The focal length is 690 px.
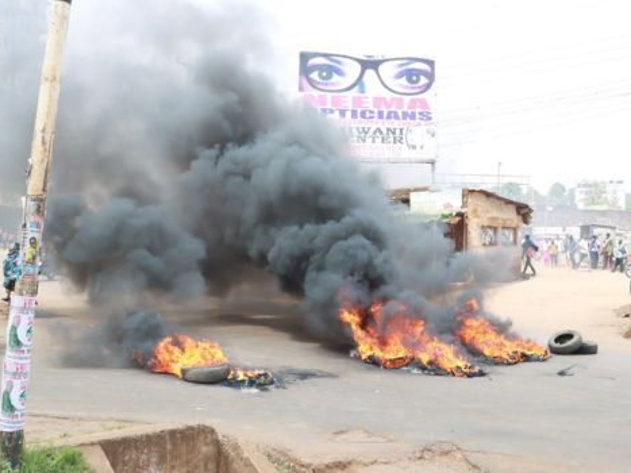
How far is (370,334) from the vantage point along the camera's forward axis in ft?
35.9

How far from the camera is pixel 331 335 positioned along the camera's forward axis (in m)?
12.0

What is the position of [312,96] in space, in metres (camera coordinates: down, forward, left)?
(-5.13, 25.17, 0.09)

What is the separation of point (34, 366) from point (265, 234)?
5.68m

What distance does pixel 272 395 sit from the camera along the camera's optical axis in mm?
8283

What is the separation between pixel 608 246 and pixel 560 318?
16.6 m

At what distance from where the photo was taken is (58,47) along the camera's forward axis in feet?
13.6

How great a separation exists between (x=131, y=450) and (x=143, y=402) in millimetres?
2692

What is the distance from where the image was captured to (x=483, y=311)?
38.1 ft

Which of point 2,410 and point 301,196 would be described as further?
point 301,196

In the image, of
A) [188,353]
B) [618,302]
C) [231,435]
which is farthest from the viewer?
[618,302]

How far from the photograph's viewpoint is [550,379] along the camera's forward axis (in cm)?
972

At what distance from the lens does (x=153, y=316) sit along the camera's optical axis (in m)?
10.2

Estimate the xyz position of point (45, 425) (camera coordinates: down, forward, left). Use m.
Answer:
(1.57, 5.84, 2.25)

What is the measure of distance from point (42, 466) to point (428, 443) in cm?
336

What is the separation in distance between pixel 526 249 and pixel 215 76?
1547 centimetres

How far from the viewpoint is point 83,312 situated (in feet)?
48.9

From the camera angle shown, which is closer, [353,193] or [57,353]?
[57,353]

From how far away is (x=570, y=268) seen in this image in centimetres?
3366

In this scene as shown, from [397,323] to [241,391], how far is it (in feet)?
10.5

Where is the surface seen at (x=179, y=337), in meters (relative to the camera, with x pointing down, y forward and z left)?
(1.47, 10.09, 1.98)

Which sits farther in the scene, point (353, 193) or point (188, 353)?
point (353, 193)

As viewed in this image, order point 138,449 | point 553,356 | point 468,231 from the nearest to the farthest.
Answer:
point 138,449, point 553,356, point 468,231
